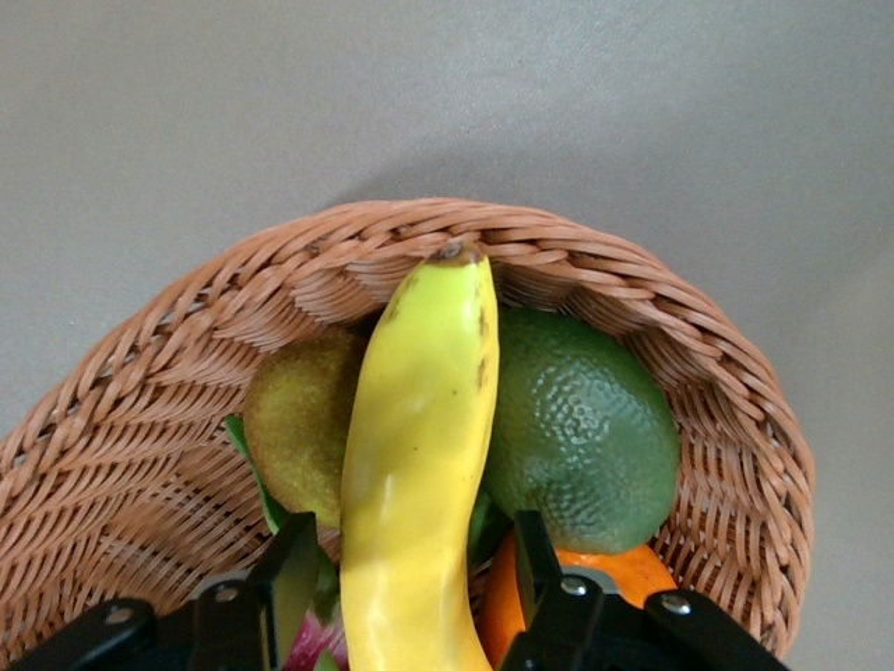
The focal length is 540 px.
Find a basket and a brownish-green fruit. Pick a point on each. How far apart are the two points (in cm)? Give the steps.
Basket: at (168, 322), depth ≈ 14.8 cm
Brownish-green fruit: at (296, 420), depth ≈ 16.0 cm
Gap across the image ≈ 4.3 cm
Depth gap = 16.0 − 14.8 = 1.2 cm
Straight-line distance = √(gap across the image² + depth gap²) = √(4.3² + 1.2²) = 4.5 cm
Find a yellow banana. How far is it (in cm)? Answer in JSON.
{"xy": [419, 462], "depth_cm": 13.1}
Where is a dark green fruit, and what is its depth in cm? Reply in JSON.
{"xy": [580, 420], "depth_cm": 14.9}
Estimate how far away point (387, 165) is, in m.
0.199
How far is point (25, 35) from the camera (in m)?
0.185
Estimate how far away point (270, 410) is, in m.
0.162
